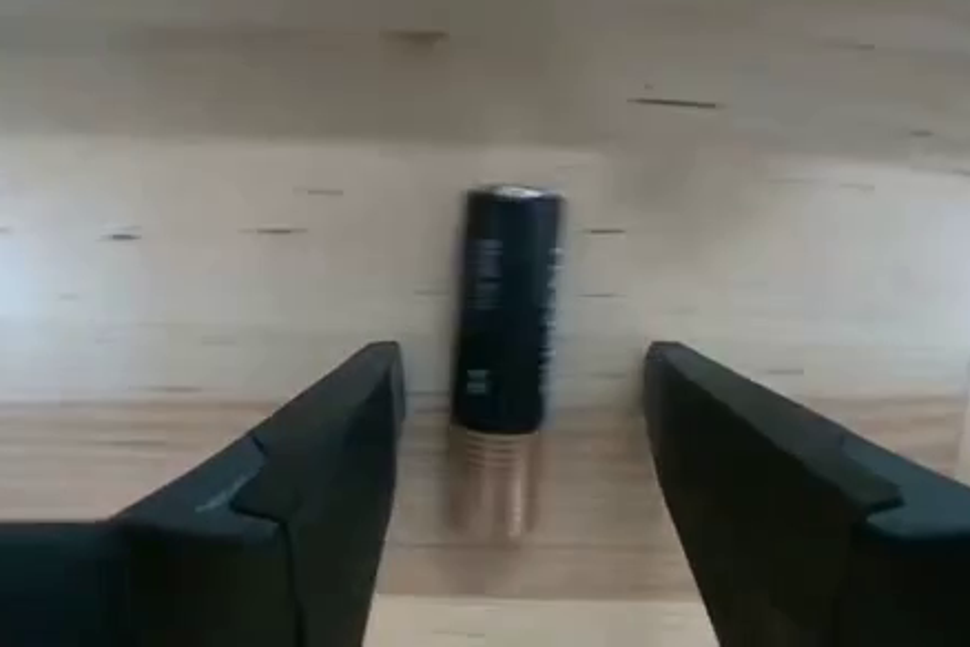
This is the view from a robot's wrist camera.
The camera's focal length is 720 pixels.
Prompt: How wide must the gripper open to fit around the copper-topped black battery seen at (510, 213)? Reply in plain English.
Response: The span of the copper-topped black battery seen at (510, 213) from edge to edge is 1.3 cm.

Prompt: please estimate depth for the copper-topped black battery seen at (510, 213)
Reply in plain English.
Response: The copper-topped black battery seen at (510, 213) is at a depth of 9.5 cm.

